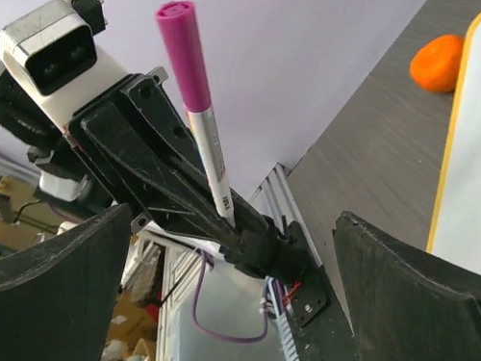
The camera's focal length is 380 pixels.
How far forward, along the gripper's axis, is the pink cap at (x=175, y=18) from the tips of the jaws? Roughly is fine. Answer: 2 cm
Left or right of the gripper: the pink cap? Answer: Left
